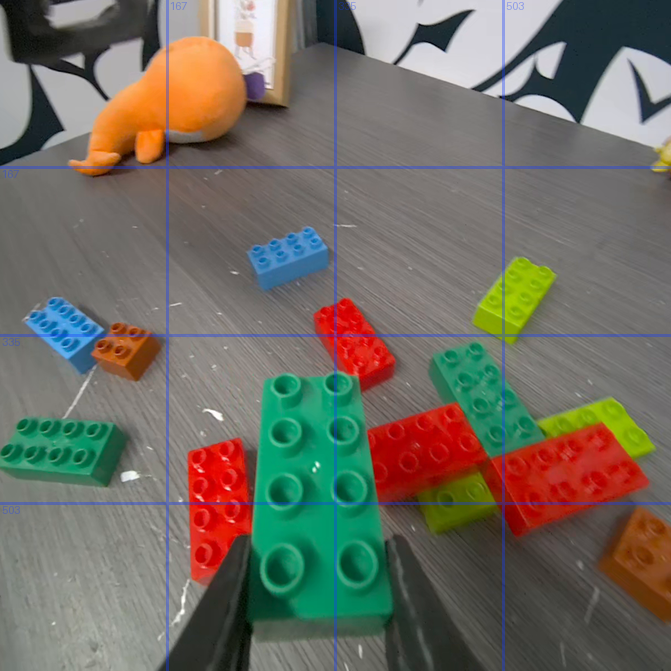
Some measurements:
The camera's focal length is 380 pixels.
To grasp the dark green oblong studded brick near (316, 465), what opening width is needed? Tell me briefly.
I'd put it at 29 millimetres.

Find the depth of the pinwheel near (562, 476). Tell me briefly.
179 millimetres from the camera.

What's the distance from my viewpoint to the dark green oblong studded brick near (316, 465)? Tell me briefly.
Estimated at 96 millimetres.

